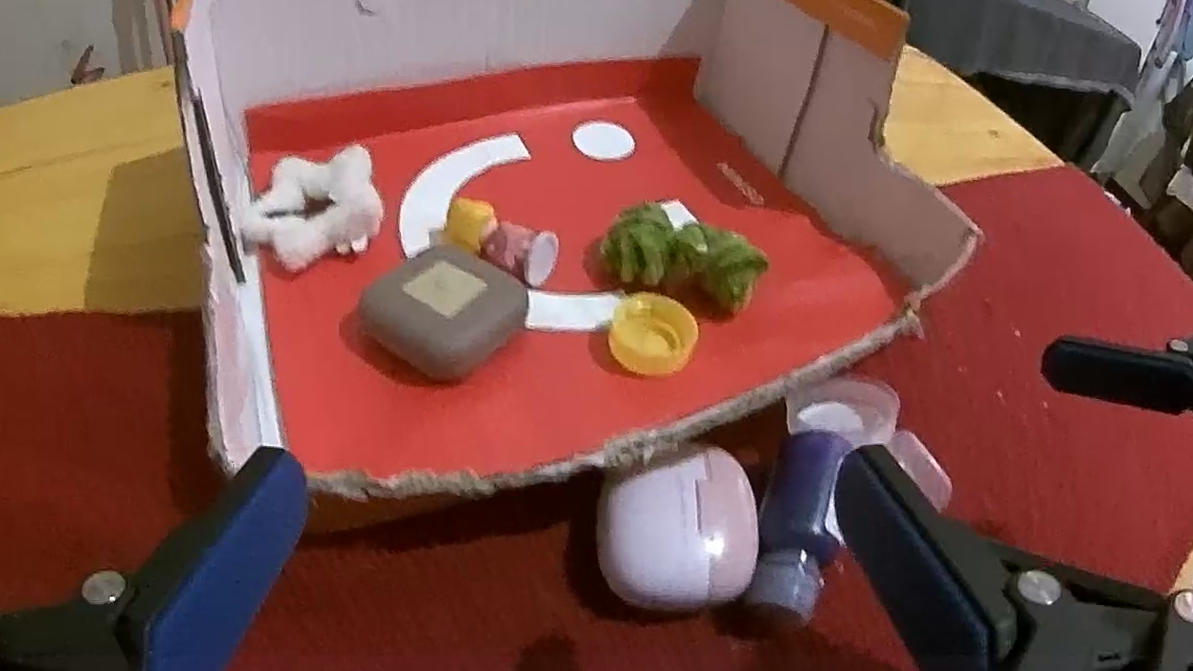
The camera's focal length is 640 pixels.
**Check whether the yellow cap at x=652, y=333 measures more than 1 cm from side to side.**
Yes

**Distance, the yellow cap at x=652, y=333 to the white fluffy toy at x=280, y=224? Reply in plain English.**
15.2 cm

